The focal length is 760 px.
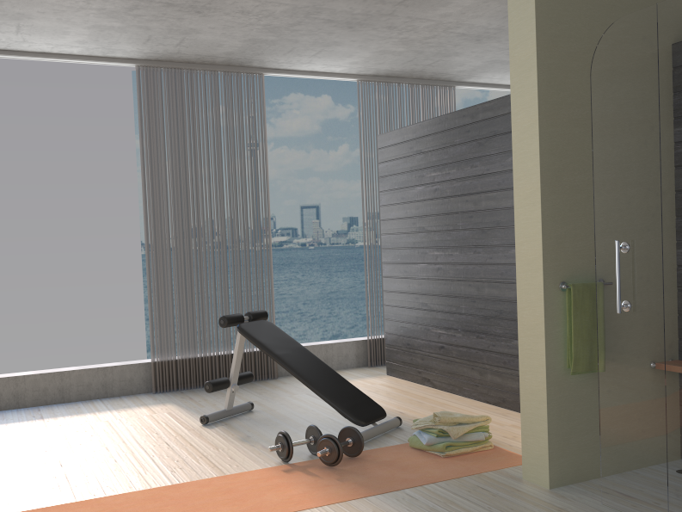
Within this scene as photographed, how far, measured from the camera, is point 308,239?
3627 cm

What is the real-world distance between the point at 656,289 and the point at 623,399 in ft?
1.66

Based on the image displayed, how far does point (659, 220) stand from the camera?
293cm

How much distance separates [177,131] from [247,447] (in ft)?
10.0

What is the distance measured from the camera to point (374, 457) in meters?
4.21

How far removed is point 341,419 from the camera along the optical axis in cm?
517

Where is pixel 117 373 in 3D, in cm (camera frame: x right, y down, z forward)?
(-186, 97, 636)

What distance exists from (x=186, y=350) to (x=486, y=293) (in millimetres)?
2666

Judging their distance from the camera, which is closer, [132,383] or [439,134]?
[439,134]

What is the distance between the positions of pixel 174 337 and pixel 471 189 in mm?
2816

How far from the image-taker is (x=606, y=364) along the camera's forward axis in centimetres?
321

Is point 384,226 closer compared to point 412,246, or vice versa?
point 412,246

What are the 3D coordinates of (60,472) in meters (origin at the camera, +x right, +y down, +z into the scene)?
(-1.54, 1.19, 4.21)

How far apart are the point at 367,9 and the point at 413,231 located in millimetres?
1876

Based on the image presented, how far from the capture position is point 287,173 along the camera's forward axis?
3630 cm

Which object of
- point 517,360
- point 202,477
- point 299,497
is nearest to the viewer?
point 299,497

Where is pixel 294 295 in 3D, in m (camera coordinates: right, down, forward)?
(-2.21, 1.89, 36.38)

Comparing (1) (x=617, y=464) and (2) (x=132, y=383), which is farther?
(2) (x=132, y=383)

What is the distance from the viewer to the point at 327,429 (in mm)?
4899

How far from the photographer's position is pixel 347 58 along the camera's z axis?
6.55m

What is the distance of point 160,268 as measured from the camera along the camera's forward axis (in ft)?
21.3

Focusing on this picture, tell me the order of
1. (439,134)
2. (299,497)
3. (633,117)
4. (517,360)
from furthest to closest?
(439,134)
(517,360)
(299,497)
(633,117)

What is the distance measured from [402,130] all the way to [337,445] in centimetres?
319
